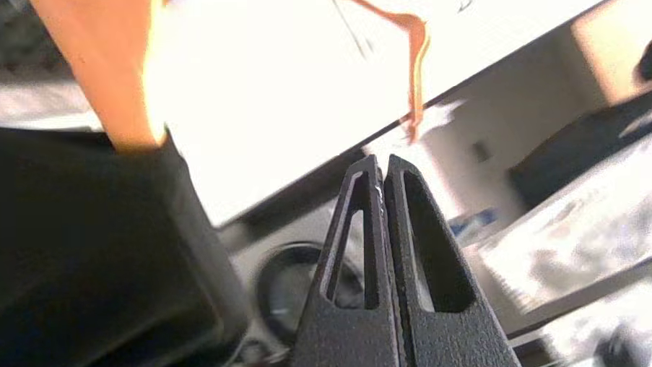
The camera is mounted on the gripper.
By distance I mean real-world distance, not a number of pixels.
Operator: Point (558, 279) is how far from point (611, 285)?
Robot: 8.8 centimetres
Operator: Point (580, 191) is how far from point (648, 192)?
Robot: 10.3 centimetres
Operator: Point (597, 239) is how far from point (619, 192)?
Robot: 9.0 centimetres
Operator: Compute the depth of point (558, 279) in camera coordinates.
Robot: 84.8 centimetres
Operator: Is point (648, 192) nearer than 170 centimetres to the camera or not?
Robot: yes
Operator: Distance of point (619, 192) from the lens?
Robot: 78.0 centimetres
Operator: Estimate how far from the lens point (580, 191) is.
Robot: 80.3 centimetres
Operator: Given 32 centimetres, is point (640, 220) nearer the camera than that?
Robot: no
